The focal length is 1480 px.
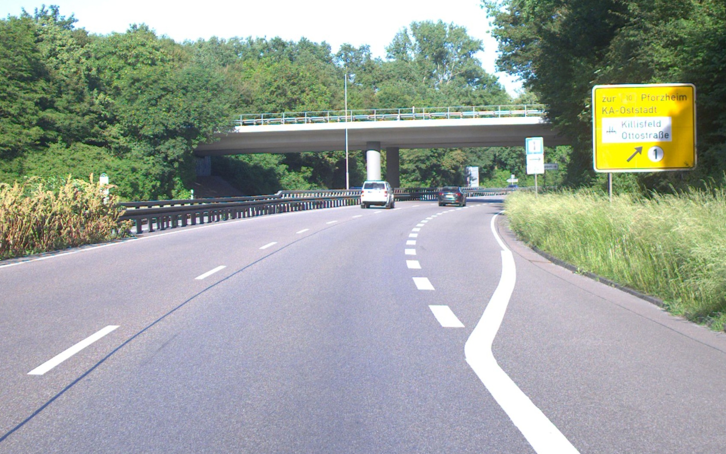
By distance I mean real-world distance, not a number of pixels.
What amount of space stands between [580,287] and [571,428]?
12.0 metres

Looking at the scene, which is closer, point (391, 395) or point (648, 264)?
point (391, 395)

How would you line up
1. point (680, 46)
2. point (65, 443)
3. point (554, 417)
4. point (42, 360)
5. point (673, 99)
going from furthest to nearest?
point (680, 46), point (673, 99), point (42, 360), point (554, 417), point (65, 443)

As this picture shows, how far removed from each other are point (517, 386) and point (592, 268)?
15180 mm

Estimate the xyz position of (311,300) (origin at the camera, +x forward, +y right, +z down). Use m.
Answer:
(17.61, -0.62, 0.86)

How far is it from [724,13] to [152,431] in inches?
1399

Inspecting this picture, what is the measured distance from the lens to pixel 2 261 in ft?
75.4

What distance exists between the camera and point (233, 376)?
1092 cm

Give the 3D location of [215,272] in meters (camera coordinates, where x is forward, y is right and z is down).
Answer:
(22.04, -2.20, 0.68)

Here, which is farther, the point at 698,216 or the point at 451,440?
the point at 698,216

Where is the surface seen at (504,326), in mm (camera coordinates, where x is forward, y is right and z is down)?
(15240, 1463, 1016)

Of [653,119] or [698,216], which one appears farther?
[653,119]

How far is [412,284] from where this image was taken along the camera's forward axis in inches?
823

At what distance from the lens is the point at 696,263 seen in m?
19.3

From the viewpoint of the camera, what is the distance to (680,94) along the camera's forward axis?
36.5m

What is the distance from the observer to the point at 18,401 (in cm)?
956

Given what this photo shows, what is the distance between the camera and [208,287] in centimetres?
1945

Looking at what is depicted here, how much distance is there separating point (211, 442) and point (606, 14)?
5796cm

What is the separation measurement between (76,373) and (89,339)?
2.11m

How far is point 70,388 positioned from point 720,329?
25.6 ft

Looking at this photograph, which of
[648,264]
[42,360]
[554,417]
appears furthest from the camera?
[648,264]

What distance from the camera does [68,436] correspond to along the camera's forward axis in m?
8.39

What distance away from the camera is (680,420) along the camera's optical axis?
9469mm
